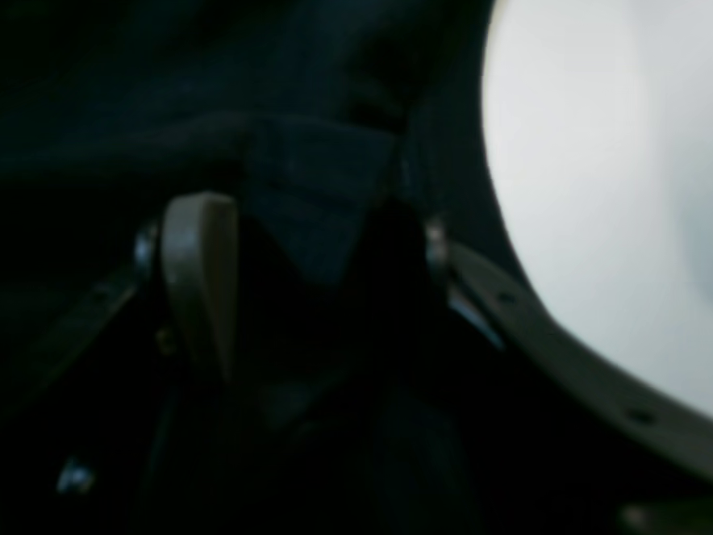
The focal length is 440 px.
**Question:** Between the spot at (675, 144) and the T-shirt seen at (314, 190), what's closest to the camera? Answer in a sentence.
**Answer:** From the camera's viewpoint, the closer of the spot at (675, 144) and the T-shirt seen at (314, 190) is the T-shirt seen at (314, 190).

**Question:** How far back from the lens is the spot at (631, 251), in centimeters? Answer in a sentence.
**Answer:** The camera is separated from the spot at (631, 251) by 13.3 cm.

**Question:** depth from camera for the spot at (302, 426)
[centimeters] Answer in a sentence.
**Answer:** Measured from the camera, the spot at (302, 426) is 10.2 cm away.

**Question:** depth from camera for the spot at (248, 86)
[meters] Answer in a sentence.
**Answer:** Measured from the camera, the spot at (248, 86) is 0.121 m away.

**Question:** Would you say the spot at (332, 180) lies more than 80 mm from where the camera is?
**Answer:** yes

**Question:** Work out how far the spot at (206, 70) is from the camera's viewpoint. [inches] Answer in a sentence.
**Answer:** Measured from the camera, the spot at (206, 70) is 4.8 in away.

